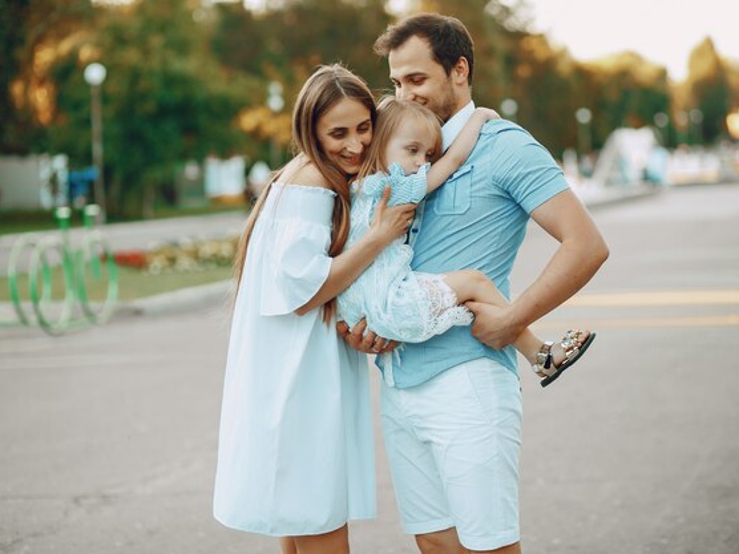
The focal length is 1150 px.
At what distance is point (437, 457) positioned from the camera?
3015 millimetres

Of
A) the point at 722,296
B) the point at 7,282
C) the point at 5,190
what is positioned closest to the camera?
the point at 722,296

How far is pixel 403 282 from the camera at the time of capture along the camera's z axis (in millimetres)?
2970

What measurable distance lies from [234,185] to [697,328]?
6185 centimetres

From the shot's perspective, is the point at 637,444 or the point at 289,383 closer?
the point at 289,383

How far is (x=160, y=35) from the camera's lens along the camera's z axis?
140ft

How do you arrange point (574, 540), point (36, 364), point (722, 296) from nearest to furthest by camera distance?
point (574, 540) < point (36, 364) < point (722, 296)

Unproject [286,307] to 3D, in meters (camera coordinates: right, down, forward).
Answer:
(-0.22, 0.08, 3.01)

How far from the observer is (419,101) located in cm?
312

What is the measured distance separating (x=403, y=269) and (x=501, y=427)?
1.58 feet

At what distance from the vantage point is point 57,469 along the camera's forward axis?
21.2 feet

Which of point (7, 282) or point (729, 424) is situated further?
point (7, 282)

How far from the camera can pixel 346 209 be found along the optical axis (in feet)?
10.1

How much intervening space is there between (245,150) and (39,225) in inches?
524

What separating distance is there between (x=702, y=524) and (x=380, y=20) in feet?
177

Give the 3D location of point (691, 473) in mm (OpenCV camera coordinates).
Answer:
(1661, 1014, 5920)

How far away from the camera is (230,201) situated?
6245 cm

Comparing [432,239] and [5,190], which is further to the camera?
[5,190]

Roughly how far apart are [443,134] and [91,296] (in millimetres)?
12486

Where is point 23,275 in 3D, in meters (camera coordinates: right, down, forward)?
(-5.72, -0.02, 19.05)

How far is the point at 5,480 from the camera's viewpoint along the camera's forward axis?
6.29 metres

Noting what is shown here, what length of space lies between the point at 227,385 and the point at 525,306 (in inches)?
34.0

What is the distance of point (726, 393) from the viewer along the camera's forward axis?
25.8ft
